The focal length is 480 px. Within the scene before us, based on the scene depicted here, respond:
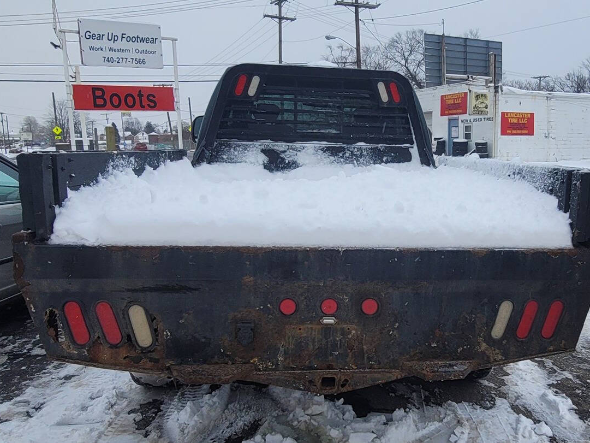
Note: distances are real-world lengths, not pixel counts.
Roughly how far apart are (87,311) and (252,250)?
0.72 metres

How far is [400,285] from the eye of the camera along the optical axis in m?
1.92

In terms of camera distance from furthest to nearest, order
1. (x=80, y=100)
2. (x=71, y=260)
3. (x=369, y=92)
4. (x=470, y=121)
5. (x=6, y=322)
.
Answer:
(x=470, y=121) > (x=80, y=100) > (x=6, y=322) > (x=369, y=92) > (x=71, y=260)

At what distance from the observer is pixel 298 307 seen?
1.94 metres

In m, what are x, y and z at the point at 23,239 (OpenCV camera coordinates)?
(-1.05, 0.07, 1.89)

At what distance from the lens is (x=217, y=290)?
1.91 metres

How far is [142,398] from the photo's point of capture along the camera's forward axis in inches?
117

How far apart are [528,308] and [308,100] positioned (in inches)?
87.1

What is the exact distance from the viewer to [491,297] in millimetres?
1959

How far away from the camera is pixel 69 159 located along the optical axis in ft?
6.84

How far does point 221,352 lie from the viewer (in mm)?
2020

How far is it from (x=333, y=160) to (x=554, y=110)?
31599 mm

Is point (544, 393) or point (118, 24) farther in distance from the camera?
point (118, 24)

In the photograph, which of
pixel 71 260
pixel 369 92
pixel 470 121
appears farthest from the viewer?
pixel 470 121

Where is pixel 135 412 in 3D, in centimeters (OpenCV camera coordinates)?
(-92, 110, 280)

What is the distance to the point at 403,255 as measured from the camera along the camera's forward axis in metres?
1.87

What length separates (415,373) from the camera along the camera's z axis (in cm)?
206

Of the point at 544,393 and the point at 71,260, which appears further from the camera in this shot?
the point at 544,393

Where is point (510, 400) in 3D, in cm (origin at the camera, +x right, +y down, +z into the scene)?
(131, 109, 291)

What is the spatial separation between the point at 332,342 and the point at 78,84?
488 inches

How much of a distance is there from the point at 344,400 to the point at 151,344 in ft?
4.45

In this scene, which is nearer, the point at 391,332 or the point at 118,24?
the point at 391,332

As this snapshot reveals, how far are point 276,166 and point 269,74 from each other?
0.68 metres
